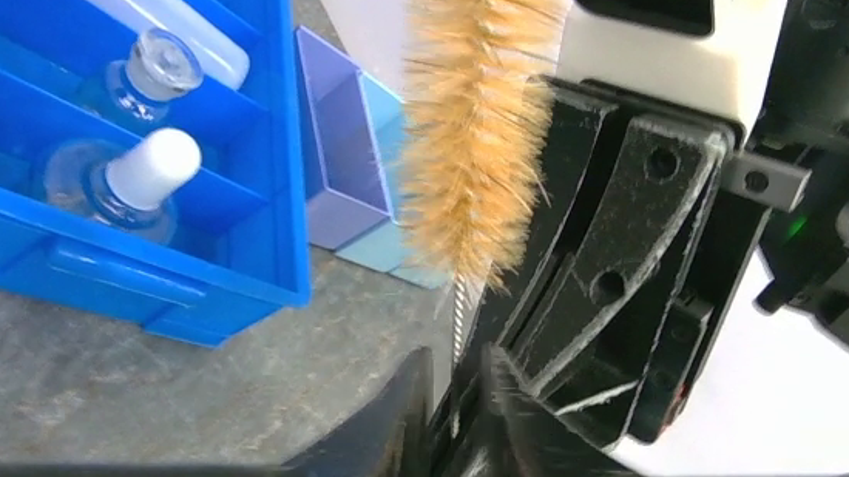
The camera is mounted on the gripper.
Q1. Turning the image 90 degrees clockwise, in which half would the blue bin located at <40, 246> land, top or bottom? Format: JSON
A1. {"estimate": "top"}

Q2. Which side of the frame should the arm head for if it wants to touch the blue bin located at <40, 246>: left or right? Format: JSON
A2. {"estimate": "left"}

